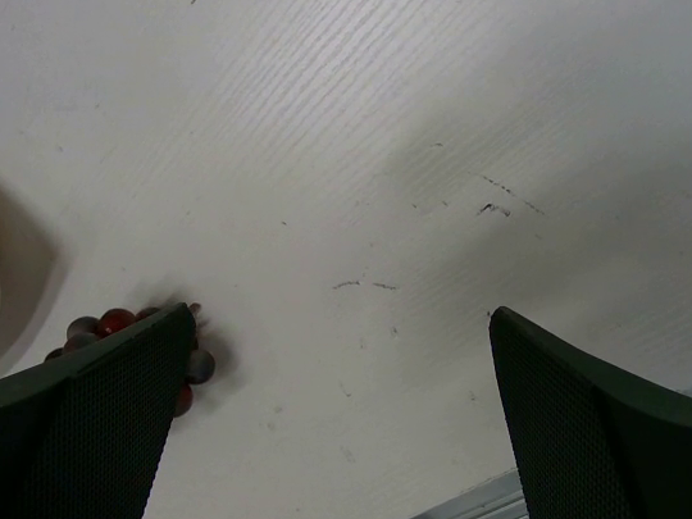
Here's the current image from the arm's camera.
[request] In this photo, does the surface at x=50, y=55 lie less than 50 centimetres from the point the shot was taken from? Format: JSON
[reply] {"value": true}
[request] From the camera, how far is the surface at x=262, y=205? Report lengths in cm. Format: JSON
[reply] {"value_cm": 27.1}
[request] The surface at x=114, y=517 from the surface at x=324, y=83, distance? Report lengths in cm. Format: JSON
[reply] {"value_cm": 19.4}
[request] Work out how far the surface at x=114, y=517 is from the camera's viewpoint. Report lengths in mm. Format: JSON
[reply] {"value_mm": 105}
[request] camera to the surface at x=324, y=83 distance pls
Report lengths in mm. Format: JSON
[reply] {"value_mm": 237}
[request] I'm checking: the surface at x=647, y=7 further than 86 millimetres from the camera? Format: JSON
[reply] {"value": true}
